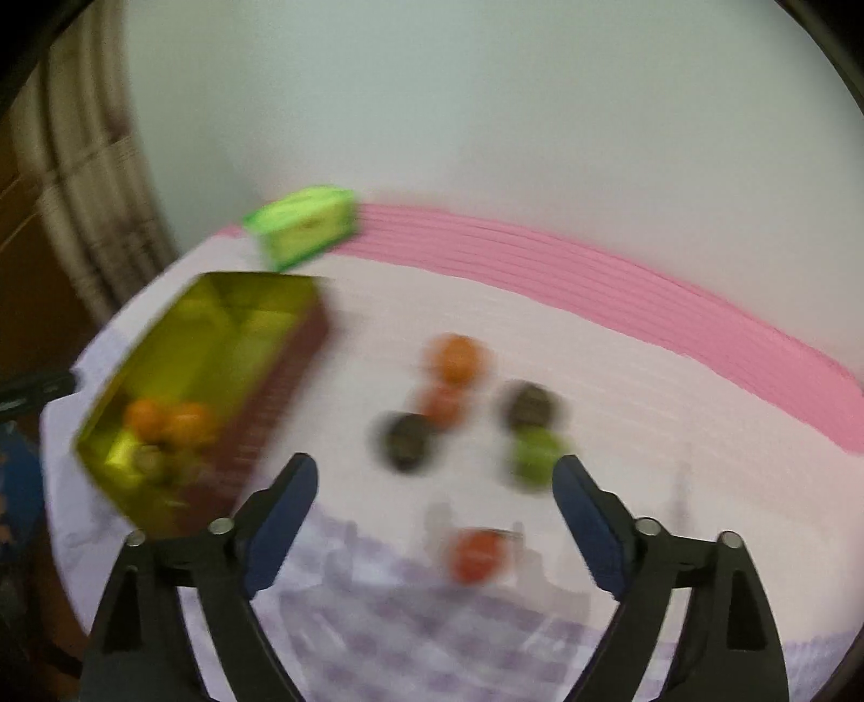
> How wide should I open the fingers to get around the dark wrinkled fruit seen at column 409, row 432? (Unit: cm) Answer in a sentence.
From the image, the width of the dark wrinkled fruit seen at column 409, row 432 is estimated at 3.3 centimeters.
